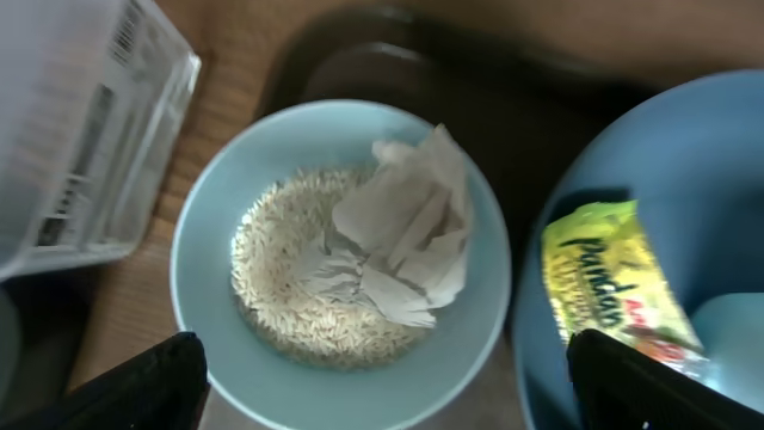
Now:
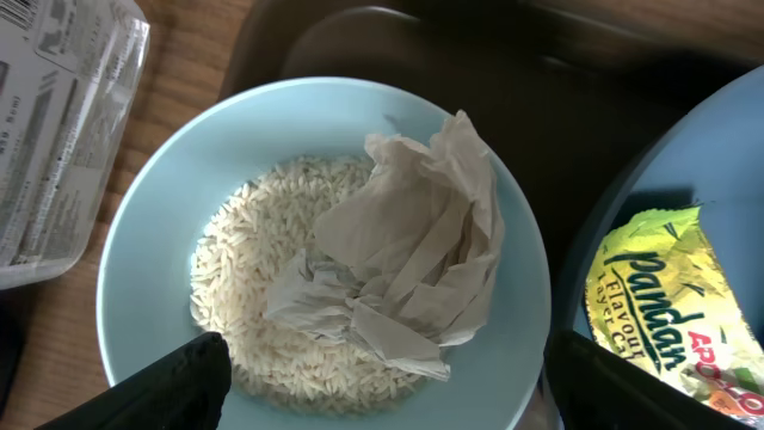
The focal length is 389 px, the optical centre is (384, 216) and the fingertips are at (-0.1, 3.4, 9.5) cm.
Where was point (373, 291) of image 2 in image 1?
[377, 260]
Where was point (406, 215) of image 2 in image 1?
[400, 203]
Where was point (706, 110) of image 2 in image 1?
[621, 125]
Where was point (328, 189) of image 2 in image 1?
[340, 187]
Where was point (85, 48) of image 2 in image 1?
[158, 79]
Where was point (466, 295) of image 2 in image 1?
[446, 260]
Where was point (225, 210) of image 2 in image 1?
[258, 204]
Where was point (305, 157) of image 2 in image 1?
[321, 163]
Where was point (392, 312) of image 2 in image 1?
[391, 273]
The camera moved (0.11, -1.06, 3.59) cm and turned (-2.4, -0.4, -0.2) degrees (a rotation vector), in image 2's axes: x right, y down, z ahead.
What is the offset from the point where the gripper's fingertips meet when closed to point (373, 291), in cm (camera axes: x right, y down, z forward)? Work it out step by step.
Match in image 1: (377, 260)
Lens distortion: small
With the camera's turn undone = (377, 260) rotated by (2.4, 0.4, 0.2) degrees = (380, 244)
Parallax in y = 244 - 291 = -47 px
Pixels from centre = 244 - 216 = 28 px
Depth = (focal length · move down - pixels from centre · move ahead) / parallax = (389 · (-1.06) - 28 · 3.59) / (-47) = (-412.34 - 100.52) / (-47) = -512.86 / (-47) = 10.9 cm
Right of the camera = (x - centre x) · depth / focal length = (373 - 384) · 10.9 / 389 = -0.3 cm
Down from the camera = (y - centre y) · depth / focal length = (291 - 216) · 10.9 / 389 = 2.1 cm
From the fingertips = (right, down, depth) - fingertips = (-0.3, 2.1, 10.9) - (-0.1, 3.4, 9.5) = (-0.2, -1.3, 1.4) cm
Between the fingers? no
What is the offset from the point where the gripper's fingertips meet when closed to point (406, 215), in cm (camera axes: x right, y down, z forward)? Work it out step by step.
Match in image 1: (400, 203)
Lens distortion: small
With the camera's turn undone = (400, 203) rotated by (2.4, 0.4, 0.2) degrees = (403, 187)
Parallax in y = 187 - 215 = -28 px
Pixels from centre = 187 - 216 = -29 px
Depth = (focal length · move down - pixels from centre · move ahead) / parallax = (389 · (-1.06) - (-29) · 3.59) / (-28) = (-412.34 - (-104.11)) / (-28) = -308.23 / (-28) = 11.0 cm
Right of the camera = (x - centre x) · depth / focal length = (406 - 384) · 11.0 / 389 = 0.6 cm
Down from the camera = (y - centre y) · depth / focal length = (215 - 216) · 11.0 / 389 = 0.0 cm
From the fingertips = (right, down, depth) - fingertips = (0.6, 0.0, 11.0) - (-0.1, 3.4, 9.5) = (0.7, -3.4, 1.5) cm
Between the fingers? no
